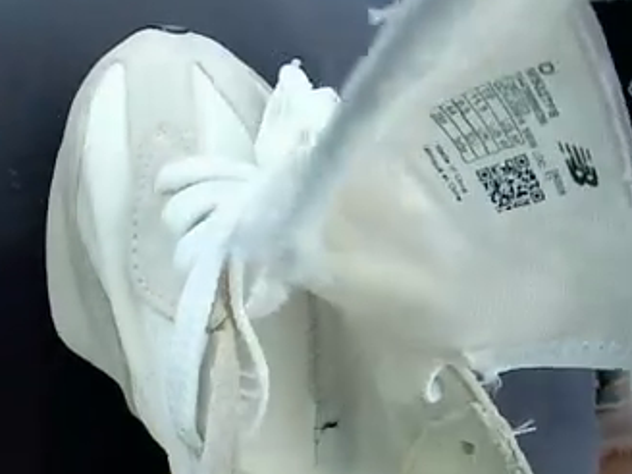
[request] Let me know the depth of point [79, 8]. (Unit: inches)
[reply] 7.4 inches
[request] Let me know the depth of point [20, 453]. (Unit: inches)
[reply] 4.1 inches
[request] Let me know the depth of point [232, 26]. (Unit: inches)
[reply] 9.3 inches
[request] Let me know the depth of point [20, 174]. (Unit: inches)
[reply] 5.5 inches
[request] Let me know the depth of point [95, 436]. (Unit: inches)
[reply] 4.8 inches
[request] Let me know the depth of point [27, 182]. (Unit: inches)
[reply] 5.6 inches
